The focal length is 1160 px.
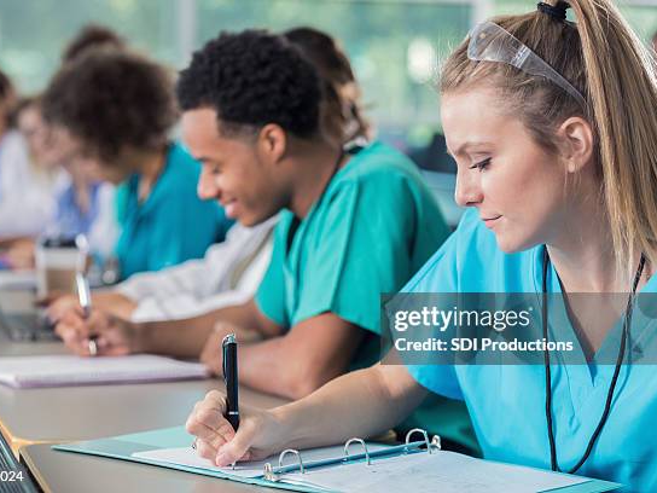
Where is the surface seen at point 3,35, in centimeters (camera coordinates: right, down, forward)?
(-173, -112, 612)

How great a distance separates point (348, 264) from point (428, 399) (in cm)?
26

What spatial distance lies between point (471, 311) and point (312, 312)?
14.5 inches

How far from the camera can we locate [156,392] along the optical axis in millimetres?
1804

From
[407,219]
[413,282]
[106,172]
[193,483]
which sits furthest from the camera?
[106,172]

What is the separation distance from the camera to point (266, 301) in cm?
216

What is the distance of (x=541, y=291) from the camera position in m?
1.44

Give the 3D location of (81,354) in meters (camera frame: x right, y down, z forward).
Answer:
(-0.45, 0.20, 2.08)

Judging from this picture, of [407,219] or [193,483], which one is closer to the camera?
[193,483]

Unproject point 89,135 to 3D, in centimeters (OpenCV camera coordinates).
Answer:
(-63, -29, 307)

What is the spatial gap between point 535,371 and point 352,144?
0.80 meters

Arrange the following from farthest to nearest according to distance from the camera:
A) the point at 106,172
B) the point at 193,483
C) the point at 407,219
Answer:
1. the point at 106,172
2. the point at 407,219
3. the point at 193,483

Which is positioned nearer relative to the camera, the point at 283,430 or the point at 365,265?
the point at 283,430

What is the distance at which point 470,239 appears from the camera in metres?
1.52

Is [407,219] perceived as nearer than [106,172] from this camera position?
Yes

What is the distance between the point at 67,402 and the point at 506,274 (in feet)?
2.24

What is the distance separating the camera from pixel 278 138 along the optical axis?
196 cm

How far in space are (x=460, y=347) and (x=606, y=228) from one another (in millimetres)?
279

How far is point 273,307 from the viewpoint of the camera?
2143 millimetres

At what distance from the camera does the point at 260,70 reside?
197 centimetres

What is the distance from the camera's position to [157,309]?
96.5 inches

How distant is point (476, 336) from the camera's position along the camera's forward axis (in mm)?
1522

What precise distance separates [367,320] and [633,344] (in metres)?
0.57
